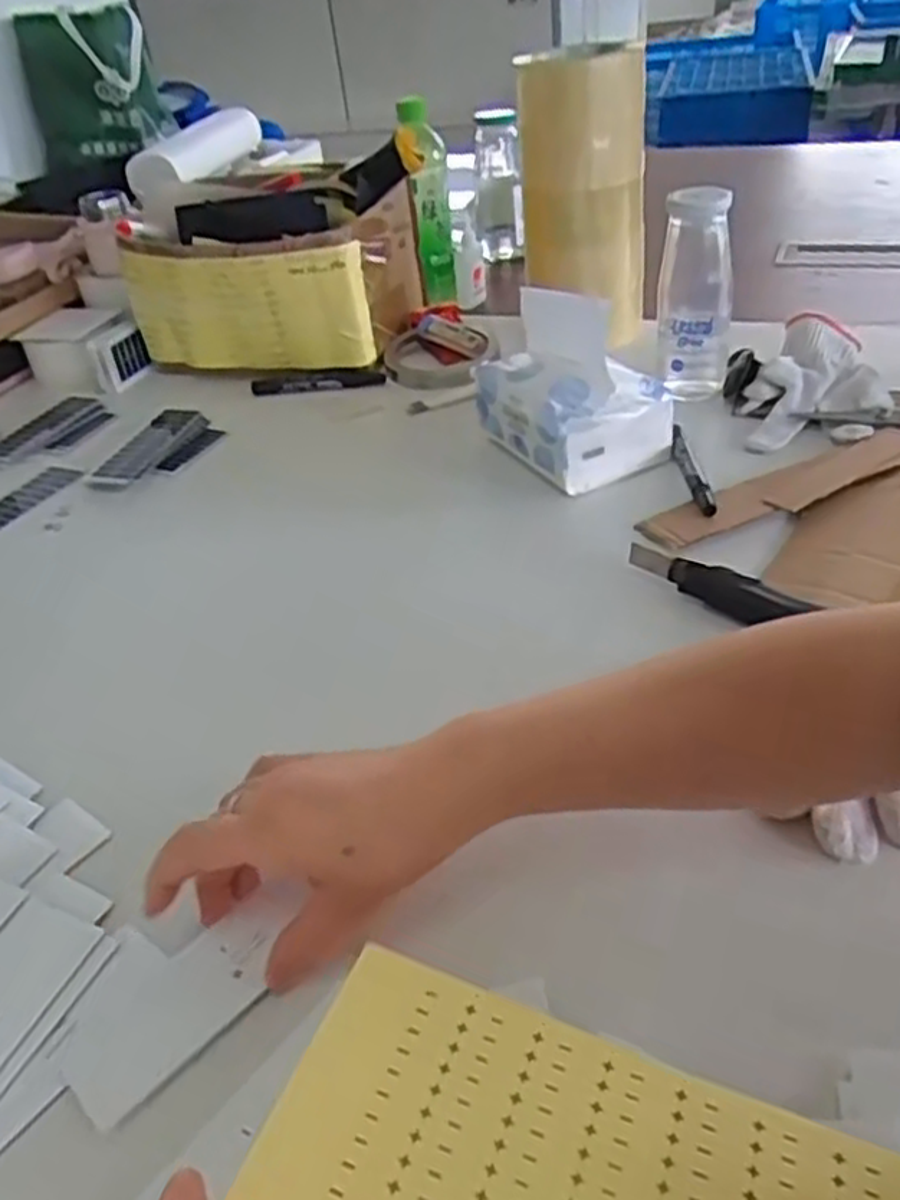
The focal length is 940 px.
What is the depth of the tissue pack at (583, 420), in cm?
75.0
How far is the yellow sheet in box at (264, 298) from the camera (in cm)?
91.6
